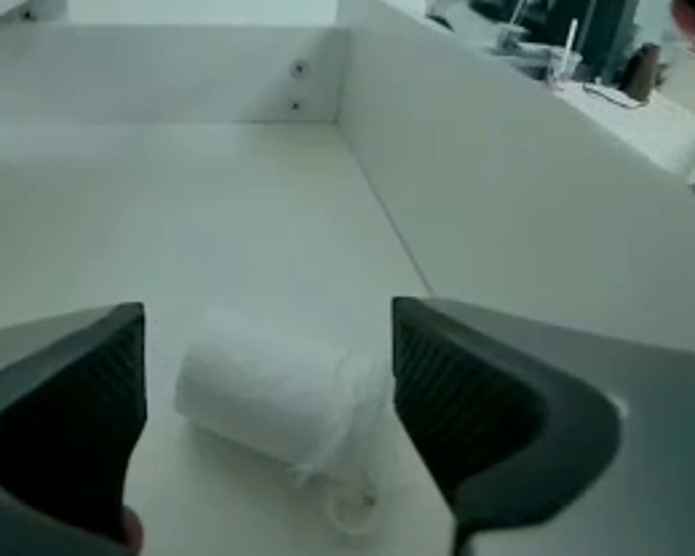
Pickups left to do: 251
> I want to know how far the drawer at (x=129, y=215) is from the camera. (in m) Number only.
0.204
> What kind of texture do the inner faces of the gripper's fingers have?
They have a dark, ridged texture.
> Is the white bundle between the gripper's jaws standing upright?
No, it is lying on its side.
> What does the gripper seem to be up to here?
Picking up or placing a white bundle
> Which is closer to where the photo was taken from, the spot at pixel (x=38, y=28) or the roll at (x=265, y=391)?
roll at (x=265, y=391)
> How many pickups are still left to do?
There are 251 pickups left to do.
